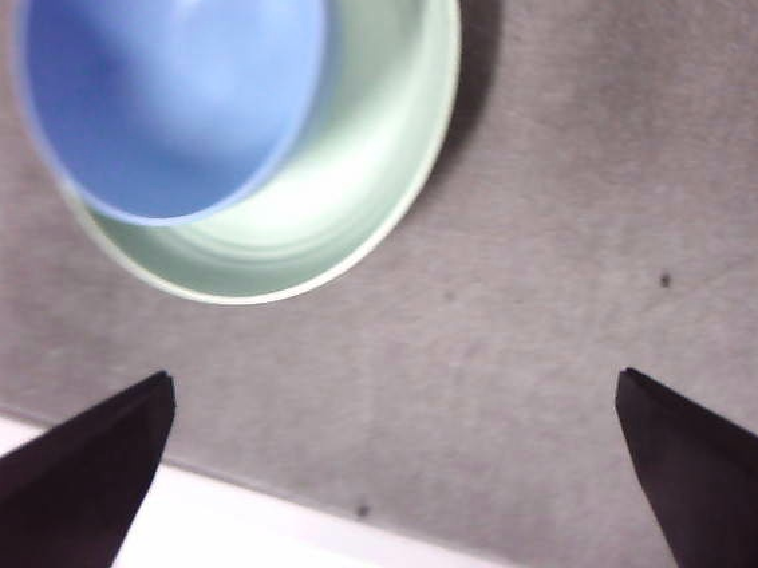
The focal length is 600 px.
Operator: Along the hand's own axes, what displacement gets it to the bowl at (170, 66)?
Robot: Left: 103 millimeters, up: 48 millimeters, forward: 185 millimeters.
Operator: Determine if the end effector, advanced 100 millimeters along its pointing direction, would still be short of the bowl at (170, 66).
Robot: Yes.
